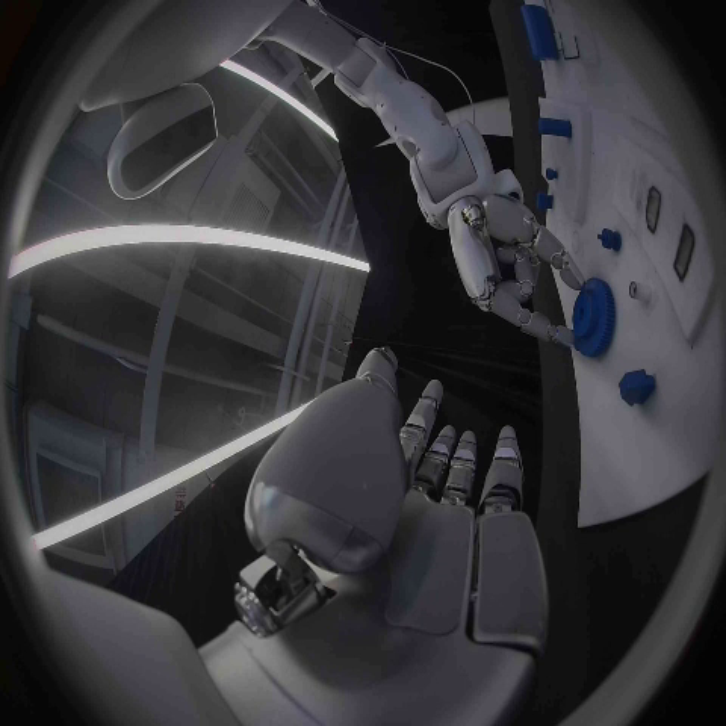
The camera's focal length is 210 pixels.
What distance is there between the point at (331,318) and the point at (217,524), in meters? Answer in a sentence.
They're about 2.29 m apart.
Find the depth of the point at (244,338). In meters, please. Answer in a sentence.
It's about 1.90 m away.
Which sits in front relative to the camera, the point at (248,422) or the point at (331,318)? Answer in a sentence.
The point at (248,422) is the nearer one.
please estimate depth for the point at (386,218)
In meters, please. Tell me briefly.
Roughly 1.36 m.
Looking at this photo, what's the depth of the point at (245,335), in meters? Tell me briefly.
Looks like 1.91 m.
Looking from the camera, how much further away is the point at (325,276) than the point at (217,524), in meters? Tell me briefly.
Around 2.03 m, I think.
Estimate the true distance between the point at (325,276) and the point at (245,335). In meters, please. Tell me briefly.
Just about 1.20 m.
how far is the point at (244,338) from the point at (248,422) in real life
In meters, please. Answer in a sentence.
It comes to 0.71 m.
